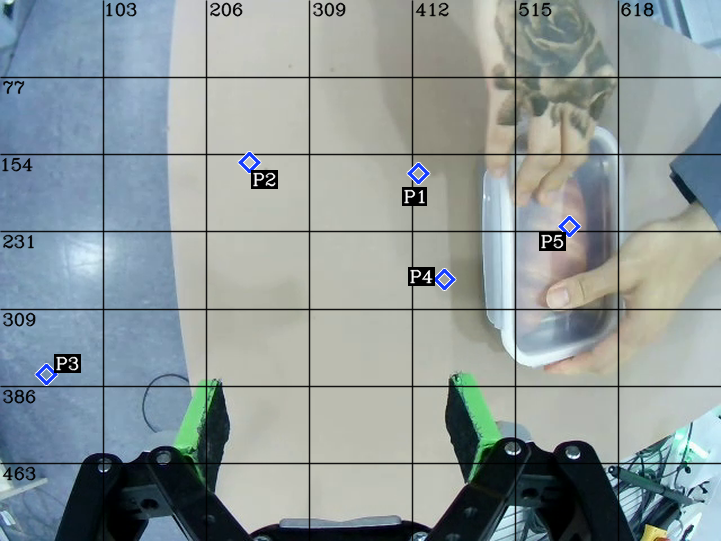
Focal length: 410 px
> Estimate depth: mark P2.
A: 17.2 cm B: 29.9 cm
B
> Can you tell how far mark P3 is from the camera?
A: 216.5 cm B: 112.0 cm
B
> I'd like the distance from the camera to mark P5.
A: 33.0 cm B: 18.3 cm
A
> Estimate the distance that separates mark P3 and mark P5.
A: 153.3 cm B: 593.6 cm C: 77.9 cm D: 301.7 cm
A
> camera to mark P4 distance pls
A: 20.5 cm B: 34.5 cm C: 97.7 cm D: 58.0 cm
B
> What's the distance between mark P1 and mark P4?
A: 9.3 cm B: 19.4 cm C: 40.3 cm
A
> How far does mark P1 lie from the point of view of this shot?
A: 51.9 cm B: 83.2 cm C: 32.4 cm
C
